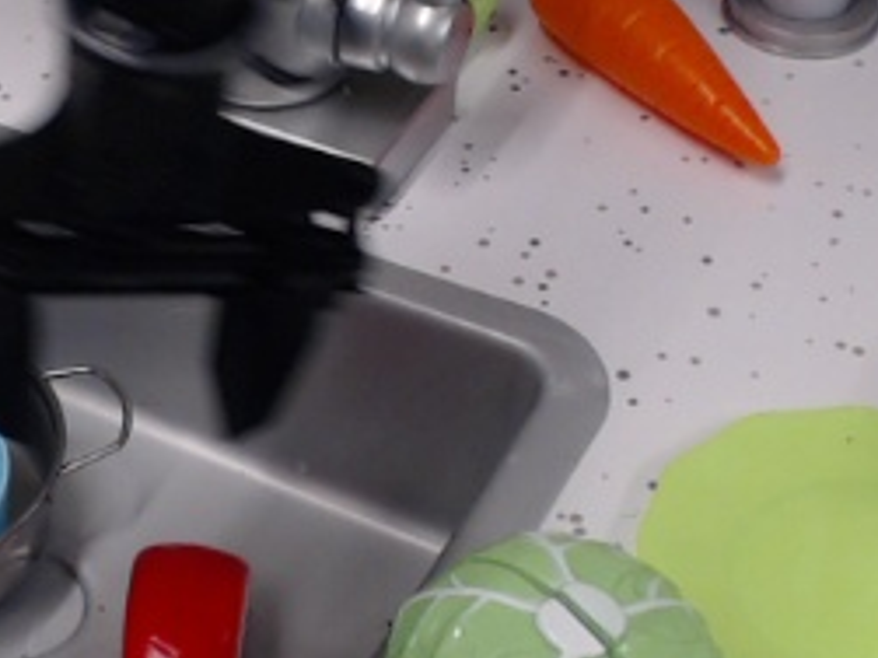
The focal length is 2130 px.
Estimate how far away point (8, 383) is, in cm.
46.0
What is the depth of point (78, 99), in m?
0.425
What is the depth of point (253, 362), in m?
0.464
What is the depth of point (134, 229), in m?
0.432
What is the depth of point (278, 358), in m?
0.464
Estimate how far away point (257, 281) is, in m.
0.450
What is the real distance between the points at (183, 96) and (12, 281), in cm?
5.7
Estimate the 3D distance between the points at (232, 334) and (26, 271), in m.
0.054
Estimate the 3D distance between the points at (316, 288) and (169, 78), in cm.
7.0
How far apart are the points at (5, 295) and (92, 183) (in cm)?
3.2
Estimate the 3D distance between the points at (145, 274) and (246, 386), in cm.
3.6
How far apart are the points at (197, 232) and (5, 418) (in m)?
0.059
